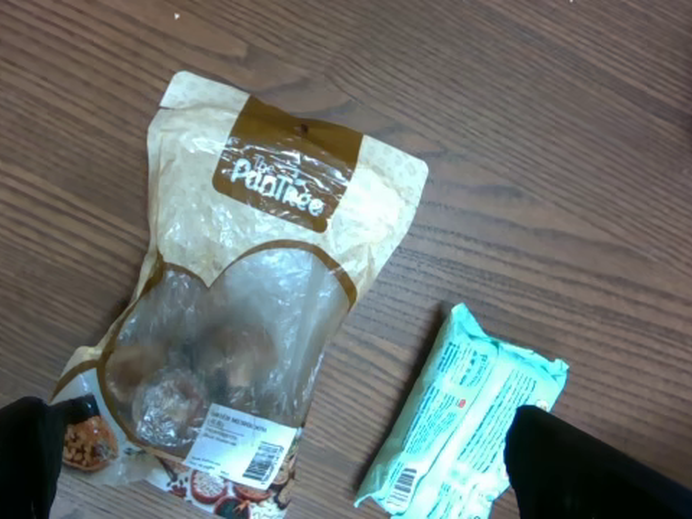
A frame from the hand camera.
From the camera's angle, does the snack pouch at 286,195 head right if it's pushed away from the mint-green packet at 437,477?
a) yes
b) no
b) no
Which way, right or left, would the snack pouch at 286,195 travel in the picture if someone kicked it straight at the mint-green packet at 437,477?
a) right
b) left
a) right
